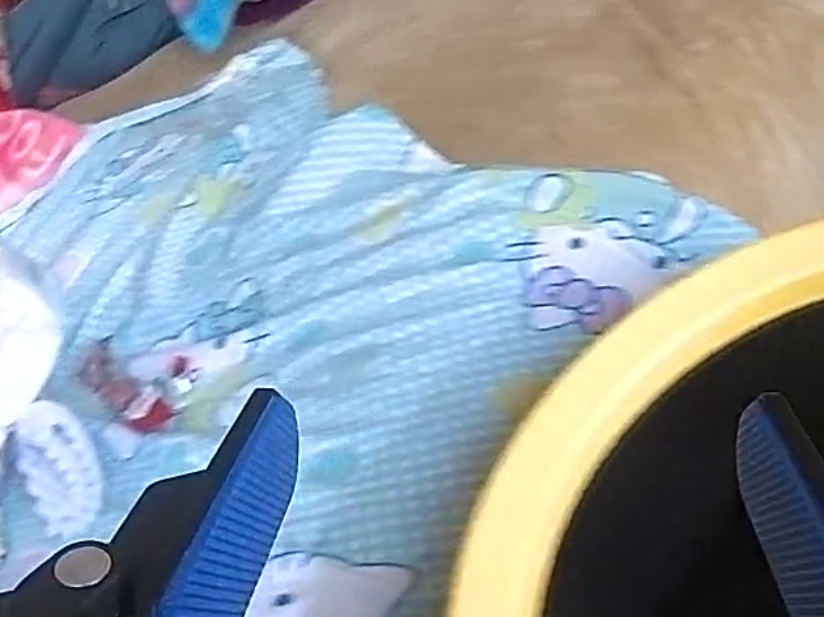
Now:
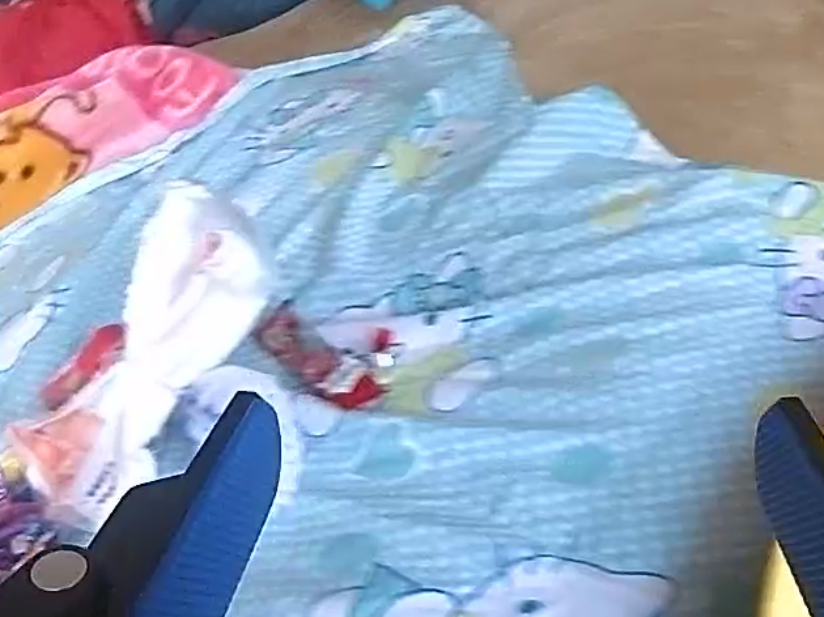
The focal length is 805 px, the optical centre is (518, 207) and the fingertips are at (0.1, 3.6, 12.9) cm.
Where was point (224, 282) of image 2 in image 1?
[15, 326]
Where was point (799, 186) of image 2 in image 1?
[553, 178]
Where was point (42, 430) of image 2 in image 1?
out of view
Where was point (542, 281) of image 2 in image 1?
[311, 297]
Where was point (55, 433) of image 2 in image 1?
out of view
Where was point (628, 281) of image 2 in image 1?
[383, 289]
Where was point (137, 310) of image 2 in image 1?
out of view
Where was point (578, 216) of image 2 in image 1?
[346, 232]
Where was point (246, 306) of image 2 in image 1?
[43, 346]
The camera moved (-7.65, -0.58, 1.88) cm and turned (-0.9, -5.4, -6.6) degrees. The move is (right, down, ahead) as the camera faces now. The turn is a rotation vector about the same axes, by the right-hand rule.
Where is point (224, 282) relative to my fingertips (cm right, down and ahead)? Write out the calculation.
In image 1: (15, 326)
Lens distortion: too large to triangulate
Depth ≈ 29.1 cm
Right of the camera ≈ -11.2 cm
Down from the camera ≈ 2.9 cm
Offset = (right, down, depth) − fingertips = (-11.2, 2.9, 29.1) − (0.1, 3.6, 12.9) = (-11.3, -0.7, 16.2) cm
Is that point where the fingertips would close? no
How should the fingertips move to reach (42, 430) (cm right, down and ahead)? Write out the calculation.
In image 1: out of view, so can't triangulate
Depth ≈ 29.3 cm
Right of the camera ≈ -20.5 cm
Down from the camera ≈ 9.6 cm
Offset = (right, down, depth) − fingertips = (-20.5, 9.6, 29.3) − (0.1, 3.6, 12.9) = (-20.6, 6.0, 16.4) cm
Is that point where the fingertips would close? no
